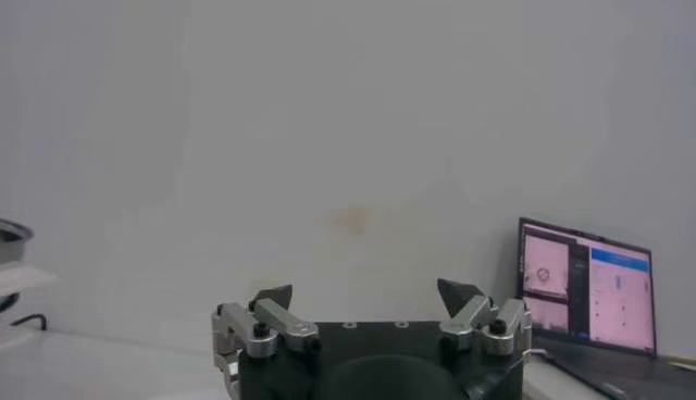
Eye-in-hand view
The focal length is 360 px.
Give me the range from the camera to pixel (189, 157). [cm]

That's 70.2 centimetres.

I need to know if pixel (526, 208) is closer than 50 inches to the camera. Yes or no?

Yes

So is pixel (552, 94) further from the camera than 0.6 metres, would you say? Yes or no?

Yes

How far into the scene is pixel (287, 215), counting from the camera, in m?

0.729 metres, roughly.

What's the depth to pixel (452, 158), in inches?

Depth: 31.3 inches.

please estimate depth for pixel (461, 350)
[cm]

Approximately 15.0 centimetres.

